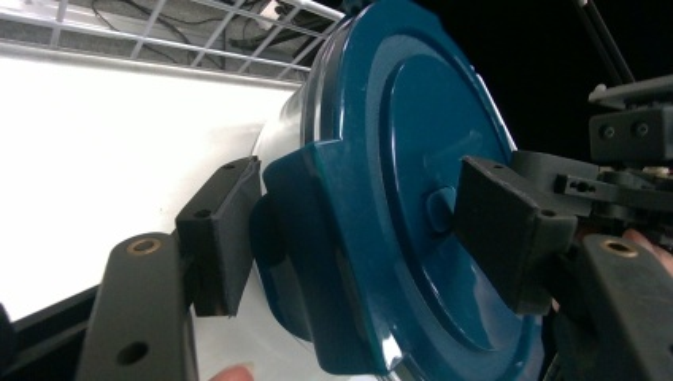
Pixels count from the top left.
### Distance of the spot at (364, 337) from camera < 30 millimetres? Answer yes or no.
No.

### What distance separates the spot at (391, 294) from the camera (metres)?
0.079 metres.

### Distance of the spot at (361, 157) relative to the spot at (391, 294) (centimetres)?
3.2 centimetres.

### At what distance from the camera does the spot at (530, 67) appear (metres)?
1.096 metres.

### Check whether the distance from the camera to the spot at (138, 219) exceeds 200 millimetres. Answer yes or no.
No.

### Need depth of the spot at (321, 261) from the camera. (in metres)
0.074 metres.

